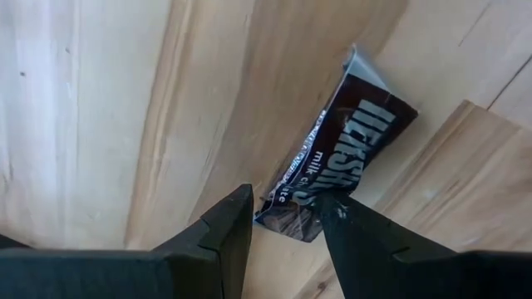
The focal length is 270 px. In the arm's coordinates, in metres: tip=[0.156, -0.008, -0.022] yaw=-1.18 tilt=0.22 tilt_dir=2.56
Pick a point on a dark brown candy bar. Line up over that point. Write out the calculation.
Dark brown candy bar: at (341, 158)
Where the gripper would land: (292, 198)
Offset right in the picture ≈ 0.016 m
Offset up in the picture ≈ 0.025 m
Picture right, in the arm's axes = (cos(yaw), sin(yaw)) = (cos(-1.18), sin(-1.18)) = (0.381, -0.925)
Picture up, in the arm's axes = (-sin(yaw), cos(yaw)) = (0.925, 0.381)
Move = offset right * picture right + offset up * picture up = 0.016 * (0.381, -0.925) + 0.025 * (0.925, 0.381) = (0.029, -0.005) m
Target = tip + move = (0.156, -0.008) + (0.029, -0.005) = (0.185, -0.013) m
Distance to move = sqrt(0.029^2 + (-0.005)^2) = 0.029 m
Lined up to begin with (within 0.02 m)? 0.029 >= 0.02, so no
